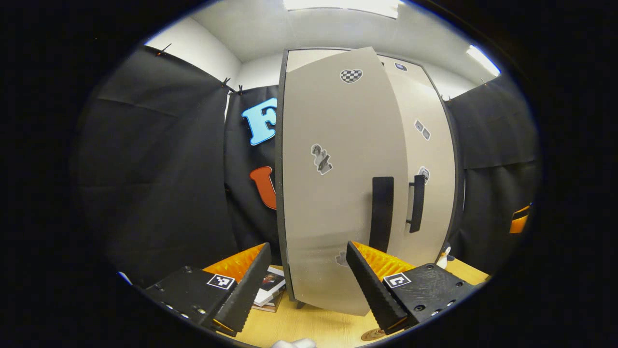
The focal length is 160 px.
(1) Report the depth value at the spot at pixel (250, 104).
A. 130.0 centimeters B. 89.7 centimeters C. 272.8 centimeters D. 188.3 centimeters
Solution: B.
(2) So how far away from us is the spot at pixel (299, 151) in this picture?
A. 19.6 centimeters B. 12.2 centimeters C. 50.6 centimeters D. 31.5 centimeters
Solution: D.
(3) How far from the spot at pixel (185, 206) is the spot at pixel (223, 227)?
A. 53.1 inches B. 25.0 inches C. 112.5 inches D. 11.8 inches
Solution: D.
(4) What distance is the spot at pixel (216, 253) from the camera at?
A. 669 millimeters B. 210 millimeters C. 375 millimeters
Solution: A.
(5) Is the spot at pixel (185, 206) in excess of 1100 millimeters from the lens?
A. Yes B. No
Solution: B.
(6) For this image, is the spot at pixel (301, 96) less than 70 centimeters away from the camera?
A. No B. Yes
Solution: B.
